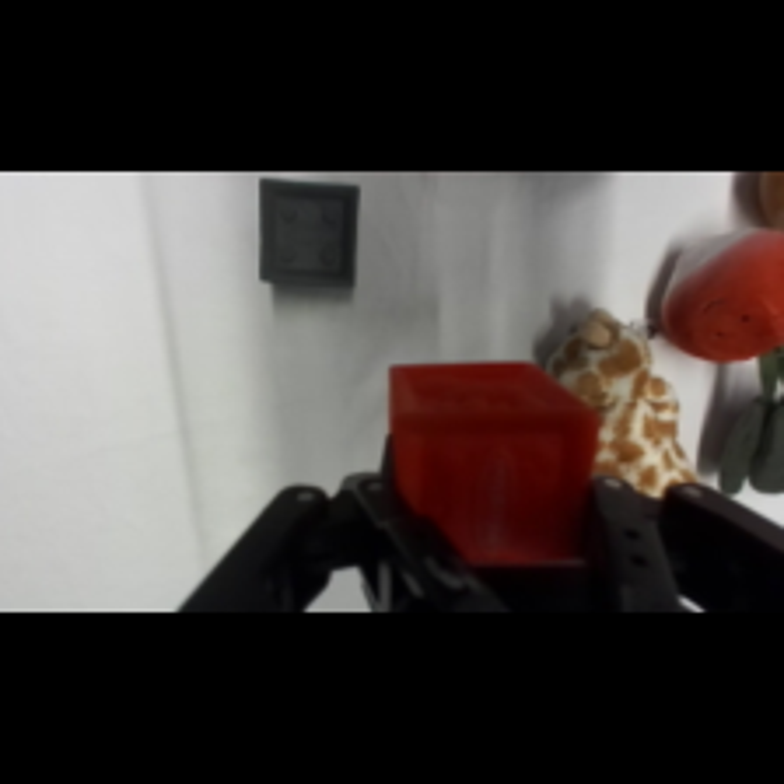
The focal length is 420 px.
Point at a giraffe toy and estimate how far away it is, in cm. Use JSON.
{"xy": [624, 407], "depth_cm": 27.7}
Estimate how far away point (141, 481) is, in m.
0.323
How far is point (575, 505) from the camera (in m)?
0.115
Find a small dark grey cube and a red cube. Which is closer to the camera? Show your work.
Small dark grey cube: at (309, 232), depth ≈ 24.3 cm
Red cube: at (488, 460), depth ≈ 11.2 cm
Comparison: 11.2 < 24.3
Closer: red cube
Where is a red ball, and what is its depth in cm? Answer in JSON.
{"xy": [740, 295], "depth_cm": 24.8}
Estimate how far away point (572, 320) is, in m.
0.313
